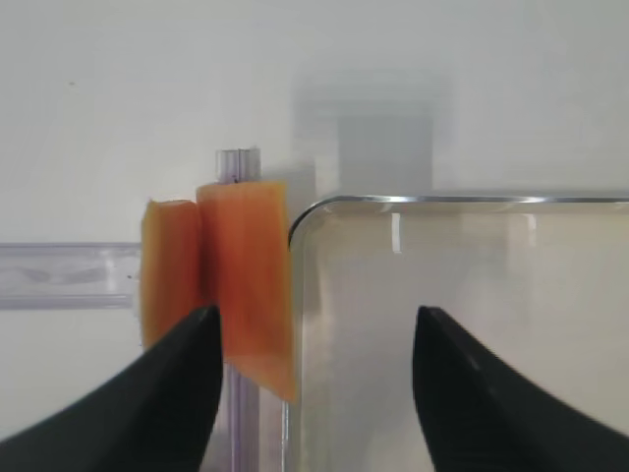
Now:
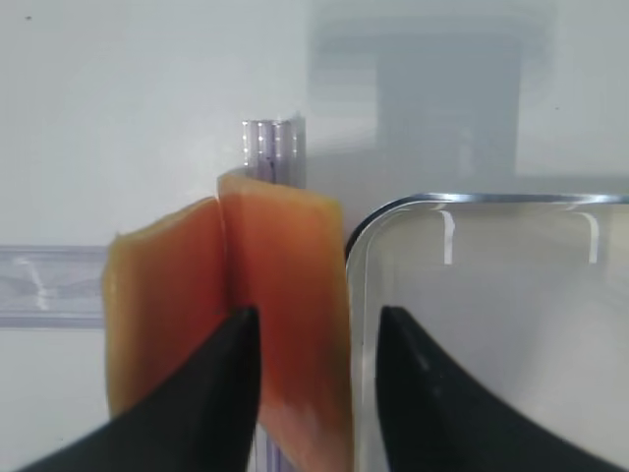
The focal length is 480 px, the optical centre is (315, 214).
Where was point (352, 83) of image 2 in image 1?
[293, 125]
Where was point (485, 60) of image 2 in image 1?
[382, 113]
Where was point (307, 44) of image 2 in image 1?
[262, 98]
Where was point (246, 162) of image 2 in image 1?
[216, 179]
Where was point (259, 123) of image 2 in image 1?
[228, 152]
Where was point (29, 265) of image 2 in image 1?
[43, 258]
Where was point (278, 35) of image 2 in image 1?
[242, 92]
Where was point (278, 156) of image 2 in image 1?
[241, 175]
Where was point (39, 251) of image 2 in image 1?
[53, 246]
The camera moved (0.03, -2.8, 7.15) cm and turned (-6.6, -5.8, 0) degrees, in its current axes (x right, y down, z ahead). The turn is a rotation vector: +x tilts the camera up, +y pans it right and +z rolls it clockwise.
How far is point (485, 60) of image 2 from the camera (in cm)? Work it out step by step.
Match in image 1: (382, 113)
Lens distortion: small
With the camera's turn undone = (382, 113) rotated by (6.6, 5.8, 0) degrees = (435, 51)
Parallax in x = 435 − 485 = -50 px
Pixels from centre = 435 − 315 = 120 px
Depth = (focal length × move right − pixels from centre × move ahead) / parallax = (480 × 0.03 − 120 × 7.15) / (-50) = (14.4 − 858) / (-50) = -843.6 / (-50) = 16.9 cm
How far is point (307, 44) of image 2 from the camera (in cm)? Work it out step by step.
Match in image 1: (262, 98)
Lens distortion: small
With the camera's turn undone = (262, 98) rotated by (6.6, 5.8, 0) degrees = (310, 38)
Parallax in y = 38 − 44 = -6 px, too small to triangulate
Depth by eye ≈ 17.8 cm
